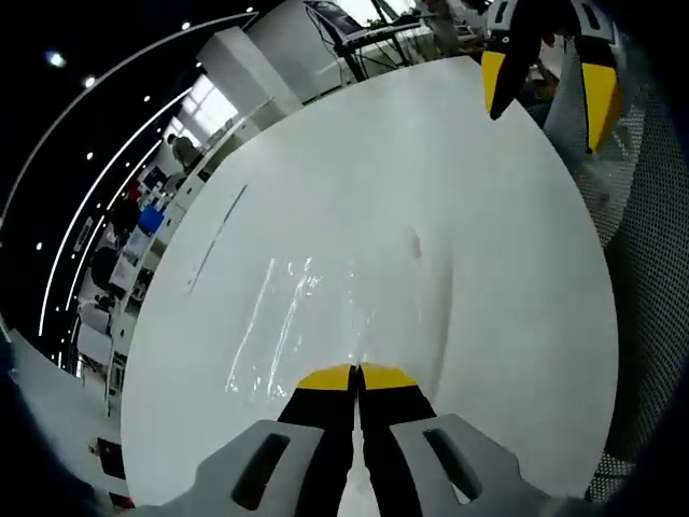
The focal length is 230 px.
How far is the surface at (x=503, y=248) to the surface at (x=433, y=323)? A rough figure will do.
8 centimetres
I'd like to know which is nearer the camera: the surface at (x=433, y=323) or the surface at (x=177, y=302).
the surface at (x=433, y=323)
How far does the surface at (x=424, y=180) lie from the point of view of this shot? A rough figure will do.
22 centimetres
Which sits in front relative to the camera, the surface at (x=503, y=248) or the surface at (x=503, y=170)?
the surface at (x=503, y=248)
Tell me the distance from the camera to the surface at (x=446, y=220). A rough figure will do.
18 centimetres
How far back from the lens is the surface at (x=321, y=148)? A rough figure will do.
38 centimetres
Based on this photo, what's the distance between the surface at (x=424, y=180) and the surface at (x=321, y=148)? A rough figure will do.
25 centimetres
